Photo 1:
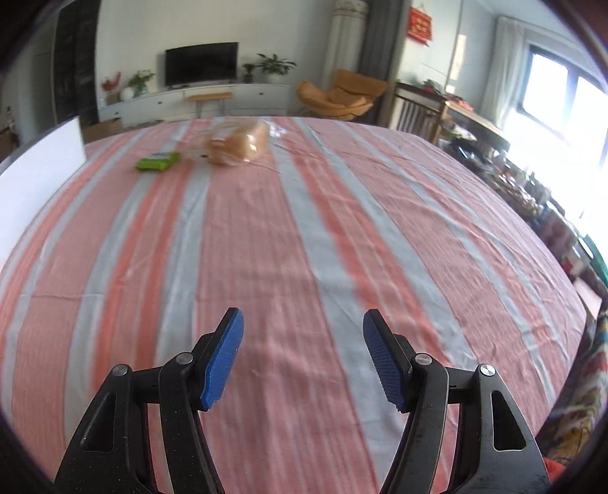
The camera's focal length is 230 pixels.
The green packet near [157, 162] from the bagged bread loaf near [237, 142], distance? 0.120 m.
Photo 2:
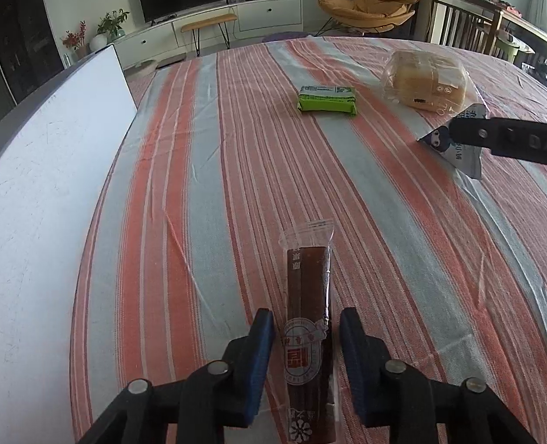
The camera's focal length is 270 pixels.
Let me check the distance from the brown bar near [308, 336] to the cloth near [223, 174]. 0.132 m.
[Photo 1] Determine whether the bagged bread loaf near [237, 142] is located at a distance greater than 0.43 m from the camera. Nope.
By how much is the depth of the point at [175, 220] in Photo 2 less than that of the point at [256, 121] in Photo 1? 0.093 m.
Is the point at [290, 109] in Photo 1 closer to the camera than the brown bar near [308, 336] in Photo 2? Nope.
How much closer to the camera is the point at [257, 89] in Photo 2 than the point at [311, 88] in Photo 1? 1.456 m.
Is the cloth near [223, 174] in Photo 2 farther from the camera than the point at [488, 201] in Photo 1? Nope.
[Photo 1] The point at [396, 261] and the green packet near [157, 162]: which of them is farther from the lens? The green packet near [157, 162].
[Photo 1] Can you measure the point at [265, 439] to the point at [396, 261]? 0.168 m.
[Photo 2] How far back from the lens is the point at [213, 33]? 1.986 m.
